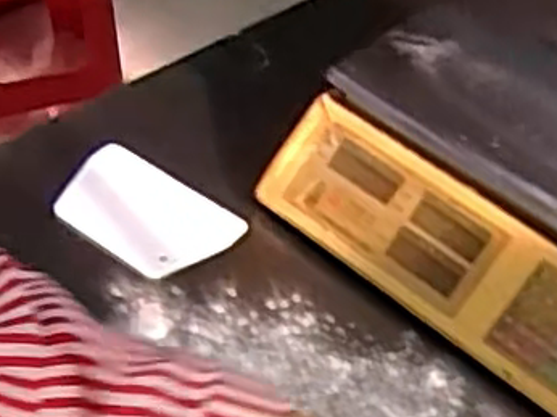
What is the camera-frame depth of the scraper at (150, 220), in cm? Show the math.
Opposite edges: (82, 164), (226, 251)
Physical size across the line of sight ≈ 14.1 cm
Apparent size = √((226 − 82)² + (251 − 164)²) = 168 px
Focal length ≈ 1030 px
Depth = focal length × physical size ÷ apparent size = 1030 × 14.1 ÷ 168 = 86.4 cm
